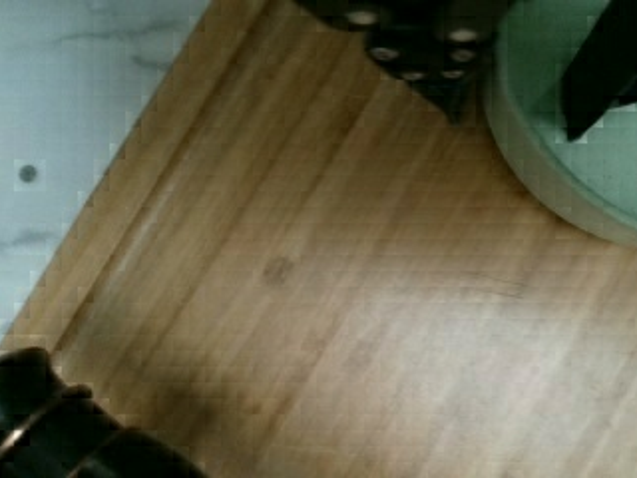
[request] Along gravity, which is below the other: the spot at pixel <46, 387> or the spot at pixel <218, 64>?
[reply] The spot at pixel <218, 64>
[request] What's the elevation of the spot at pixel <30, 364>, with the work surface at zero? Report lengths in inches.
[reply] 2.7 inches
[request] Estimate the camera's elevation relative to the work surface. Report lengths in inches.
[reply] 7.6 inches
